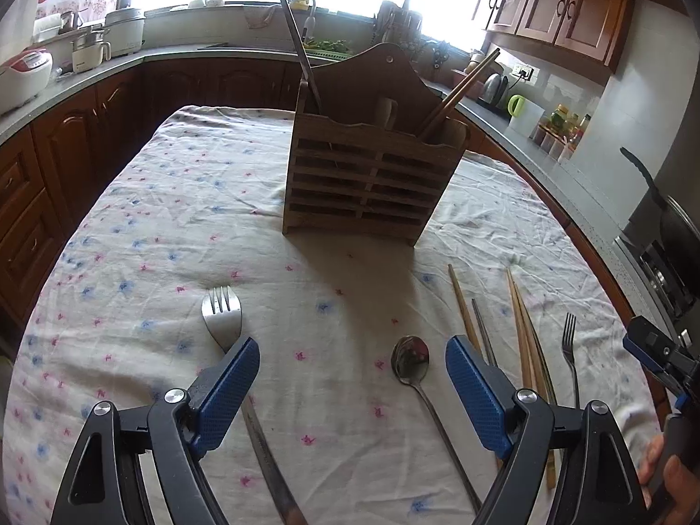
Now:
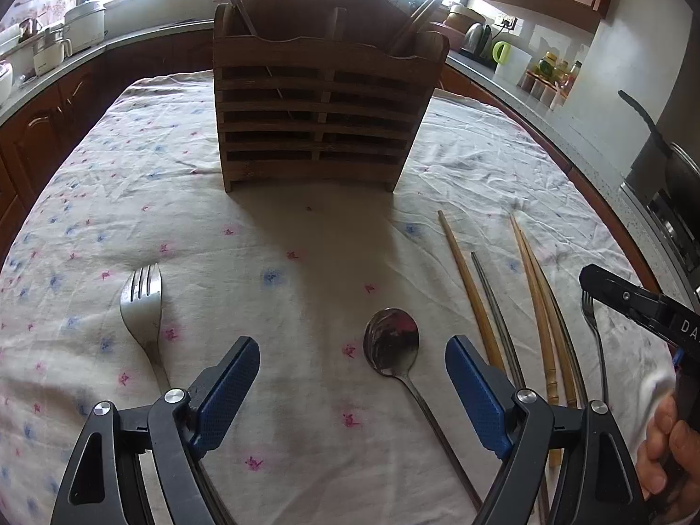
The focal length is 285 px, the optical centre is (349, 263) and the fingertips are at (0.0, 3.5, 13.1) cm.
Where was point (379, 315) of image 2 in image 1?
[402, 340]
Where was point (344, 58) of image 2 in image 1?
[391, 143]
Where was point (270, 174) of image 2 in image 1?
[320, 225]
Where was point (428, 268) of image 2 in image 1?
[438, 309]
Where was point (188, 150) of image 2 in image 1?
[246, 190]
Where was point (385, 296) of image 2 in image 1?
[405, 327]
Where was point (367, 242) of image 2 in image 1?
[393, 286]
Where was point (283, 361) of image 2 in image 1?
[333, 368]
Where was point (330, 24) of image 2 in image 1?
[380, 108]
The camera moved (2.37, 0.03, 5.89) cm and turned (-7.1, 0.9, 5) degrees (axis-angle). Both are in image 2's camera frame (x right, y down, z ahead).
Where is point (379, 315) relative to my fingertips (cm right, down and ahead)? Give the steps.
Match in image 1: (402, 340)
Lens distortion: too large to triangulate
Depth by eye ≈ 14.4 cm
Right of the camera = (x - centre x) · depth / focal length = (379 - 349) · 14.4 / 285 = 1.5 cm
Down from the camera = (y - centre y) · depth / focal length = (315 - 263) · 14.4 / 285 = 2.6 cm
Offset = (right, down, depth) - fingertips = (1.5, 2.6, 14.4) - (0.0, 3.5, 13.1) = (1.5, -0.9, 1.3) cm
Would closing now pinch that exact spot? maybe
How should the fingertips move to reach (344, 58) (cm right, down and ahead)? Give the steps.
Match in image 1: (391, 143)
Lens distortion: too large to triangulate
Depth by eye ≈ 13.7 cm
Right of the camera ≈ -0.3 cm
Down from the camera ≈ -12.2 cm
Offset = (right, down, depth) - fingertips = (-0.3, -12.2, 13.7) - (0.0, 3.5, 13.1) = (-0.3, -15.7, 0.6) cm
Would closing now pinch that exact spot? no
